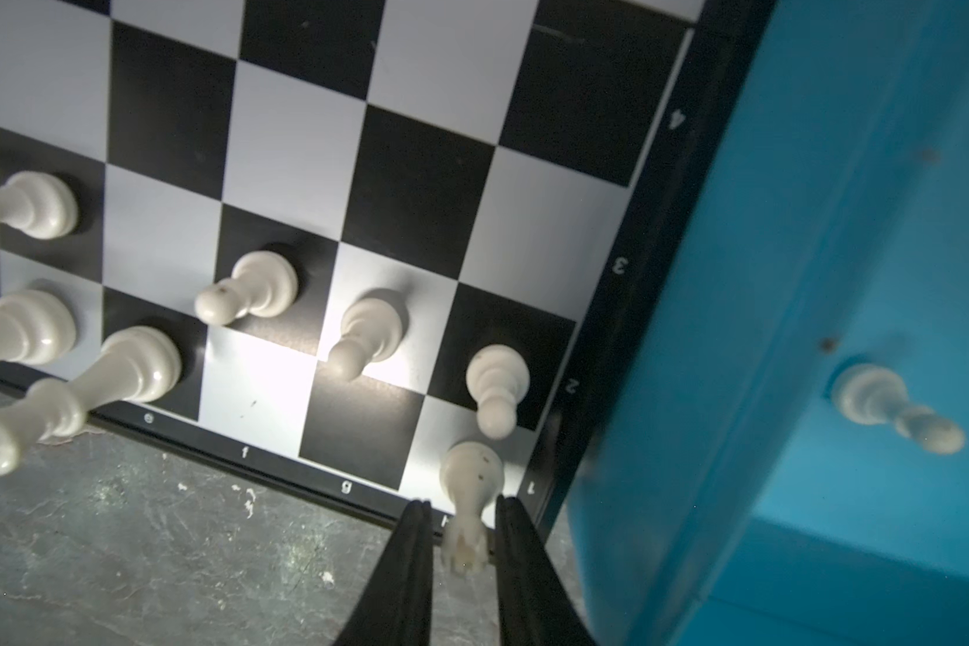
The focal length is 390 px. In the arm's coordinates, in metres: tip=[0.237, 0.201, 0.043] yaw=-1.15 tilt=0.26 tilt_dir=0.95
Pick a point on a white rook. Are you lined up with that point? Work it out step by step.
White rook: at (468, 479)
Where the gripper would land: (457, 518)
Offset right in the image ≈ 0.002 m
Offset up in the image ≈ 0.004 m
Image right, in the arm's axes = (cos(yaw), sin(yaw)) = (cos(-1.15), sin(-1.15)) = (0.408, -0.913)
Image up, in the arm's axes = (-sin(yaw), cos(yaw)) = (0.913, 0.408)
Move = offset right × image right + offset up × image up = 0.002 × (0.408, -0.913) + 0.004 × (0.913, 0.408) = (0.004, 0.000) m
Target = tip + move = (0.237, 0.201) + (0.004, 0.000) = (0.241, 0.201) m
Length of the move = √(0.004² + 0.000²) = 0.004 m
Lined up (within 0.02 m)? 0.004 < 0.02, so yes
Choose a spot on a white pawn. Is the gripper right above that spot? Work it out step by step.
White pawn: at (885, 406)
Where the gripper would land: (457, 518)
Offset right in the image ≈ 0.108 m
Offset up in the image ≈ 0.022 m
Image right, in the arm's axes = (cos(yaw), sin(yaw)) = (cos(-1.15), sin(-1.15)) = (0.408, -0.913)
Image up, in the arm's axes = (-sin(yaw), cos(yaw)) = (0.913, 0.408)
Move = offset right × image right + offset up × image up = 0.108 × (0.408, -0.913) + 0.022 × (0.913, 0.408) = (0.064, -0.090) m
Target = tip + move = (0.237, 0.201) + (0.064, -0.090) = (0.301, 0.111) m
Length of the move = √(0.064² + (-0.090)²) = 0.110 m
Lined up (within 0.02 m)? 0.110 ≥ 0.02, so no
